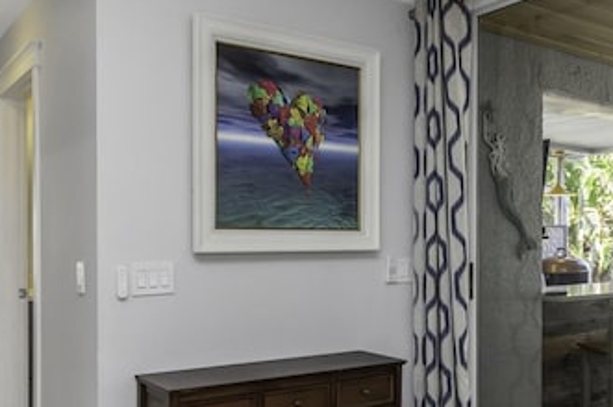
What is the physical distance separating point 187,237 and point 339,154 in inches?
32.4

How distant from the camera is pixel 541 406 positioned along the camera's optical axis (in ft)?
10.3

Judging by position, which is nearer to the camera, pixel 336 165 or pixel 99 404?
pixel 99 404

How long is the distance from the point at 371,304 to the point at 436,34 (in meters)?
1.29

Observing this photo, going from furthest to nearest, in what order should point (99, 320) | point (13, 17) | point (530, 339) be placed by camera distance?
1. point (13, 17)
2. point (530, 339)
3. point (99, 320)

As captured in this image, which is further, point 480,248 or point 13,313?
point 13,313

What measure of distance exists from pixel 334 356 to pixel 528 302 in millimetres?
902

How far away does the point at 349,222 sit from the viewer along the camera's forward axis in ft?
10.9

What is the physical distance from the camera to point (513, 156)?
331 cm

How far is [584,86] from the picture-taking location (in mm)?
2990

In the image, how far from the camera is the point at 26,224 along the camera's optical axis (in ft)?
14.0

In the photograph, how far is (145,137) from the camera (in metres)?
2.84

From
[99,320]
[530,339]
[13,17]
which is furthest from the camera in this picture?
[13,17]

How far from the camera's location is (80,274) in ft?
9.45

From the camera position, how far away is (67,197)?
3.05 m

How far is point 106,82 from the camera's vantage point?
109 inches

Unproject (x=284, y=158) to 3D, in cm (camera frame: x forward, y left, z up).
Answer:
(316, 9, 19)

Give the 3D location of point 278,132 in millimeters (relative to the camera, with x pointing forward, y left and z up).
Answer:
(3140, 116, 299)

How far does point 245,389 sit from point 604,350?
1.44m

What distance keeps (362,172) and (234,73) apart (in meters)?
0.76

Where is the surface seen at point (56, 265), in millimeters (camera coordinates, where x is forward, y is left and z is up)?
(3196, 1083, -272)

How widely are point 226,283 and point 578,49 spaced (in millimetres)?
1744
